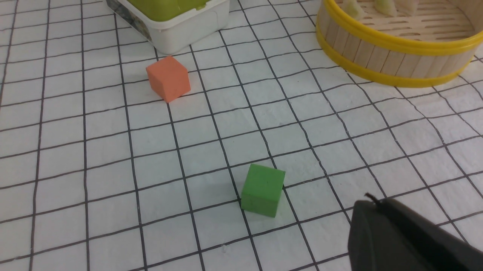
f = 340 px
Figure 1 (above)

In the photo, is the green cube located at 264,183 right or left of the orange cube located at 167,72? Right.
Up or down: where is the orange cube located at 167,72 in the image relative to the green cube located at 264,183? Up.
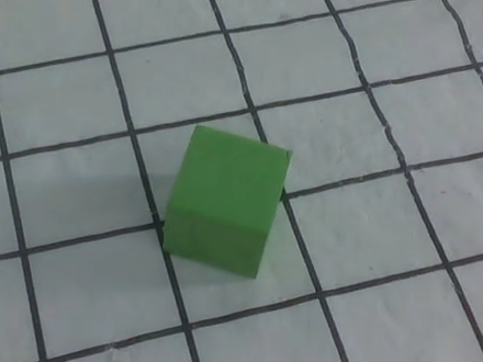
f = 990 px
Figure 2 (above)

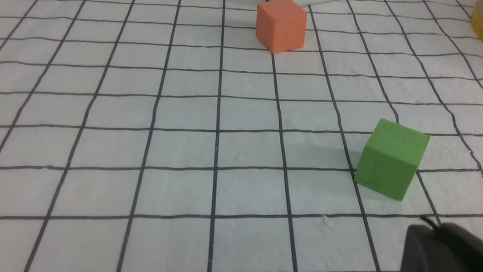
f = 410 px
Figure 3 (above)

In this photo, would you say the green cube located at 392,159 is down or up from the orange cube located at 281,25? Down.
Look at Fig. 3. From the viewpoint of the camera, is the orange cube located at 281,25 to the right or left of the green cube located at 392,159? Left.
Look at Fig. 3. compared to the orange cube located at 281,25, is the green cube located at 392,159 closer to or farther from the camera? Closer.
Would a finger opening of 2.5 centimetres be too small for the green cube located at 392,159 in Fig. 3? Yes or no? Yes.
